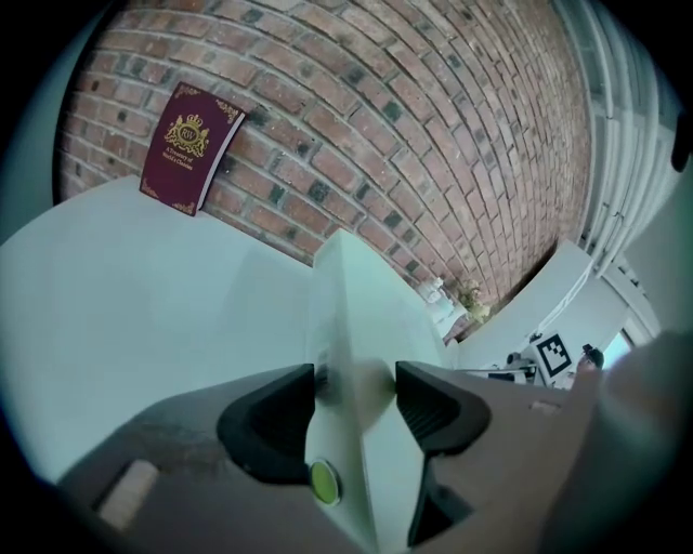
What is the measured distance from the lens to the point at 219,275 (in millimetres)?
216

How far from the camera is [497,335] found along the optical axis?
2.726ft

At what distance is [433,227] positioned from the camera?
0.44 metres

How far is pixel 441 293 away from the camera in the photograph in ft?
1.69

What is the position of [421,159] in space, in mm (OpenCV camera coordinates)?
(164, -283, 312)

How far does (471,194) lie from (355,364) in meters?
0.56

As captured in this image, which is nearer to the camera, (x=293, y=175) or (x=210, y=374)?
(x=210, y=374)

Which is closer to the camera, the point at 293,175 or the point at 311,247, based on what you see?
the point at 293,175

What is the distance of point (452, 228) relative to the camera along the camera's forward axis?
1.504ft

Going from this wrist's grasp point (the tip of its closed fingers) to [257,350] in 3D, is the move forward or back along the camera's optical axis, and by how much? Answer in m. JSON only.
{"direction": "forward", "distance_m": 0.082}

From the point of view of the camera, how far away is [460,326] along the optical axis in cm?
96.9

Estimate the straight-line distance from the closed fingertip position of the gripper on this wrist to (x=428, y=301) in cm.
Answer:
42.8

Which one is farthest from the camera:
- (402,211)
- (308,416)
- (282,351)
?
(402,211)

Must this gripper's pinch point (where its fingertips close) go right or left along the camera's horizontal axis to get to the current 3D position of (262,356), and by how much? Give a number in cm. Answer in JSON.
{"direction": "left", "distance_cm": 12.8}

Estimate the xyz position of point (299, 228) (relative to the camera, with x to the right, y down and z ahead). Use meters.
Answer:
(-0.123, -0.121, 0.364)

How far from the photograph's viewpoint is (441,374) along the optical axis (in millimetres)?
65

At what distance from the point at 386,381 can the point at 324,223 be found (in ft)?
1.16

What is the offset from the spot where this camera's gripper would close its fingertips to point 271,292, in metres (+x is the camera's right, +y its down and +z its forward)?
(-0.152, -0.031, 0.164)

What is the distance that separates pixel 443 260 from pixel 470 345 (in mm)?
835

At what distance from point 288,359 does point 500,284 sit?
1.15 m

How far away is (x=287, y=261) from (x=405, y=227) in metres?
0.32

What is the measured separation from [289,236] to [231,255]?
0.15m

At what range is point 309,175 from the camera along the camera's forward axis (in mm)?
296

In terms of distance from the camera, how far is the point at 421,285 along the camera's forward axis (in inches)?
19.28

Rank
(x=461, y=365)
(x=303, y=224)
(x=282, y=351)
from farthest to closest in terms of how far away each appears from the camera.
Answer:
(x=461, y=365) > (x=303, y=224) > (x=282, y=351)

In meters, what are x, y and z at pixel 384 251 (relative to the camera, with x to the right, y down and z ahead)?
(0.097, -0.083, 0.461)

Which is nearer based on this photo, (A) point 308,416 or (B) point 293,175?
(A) point 308,416
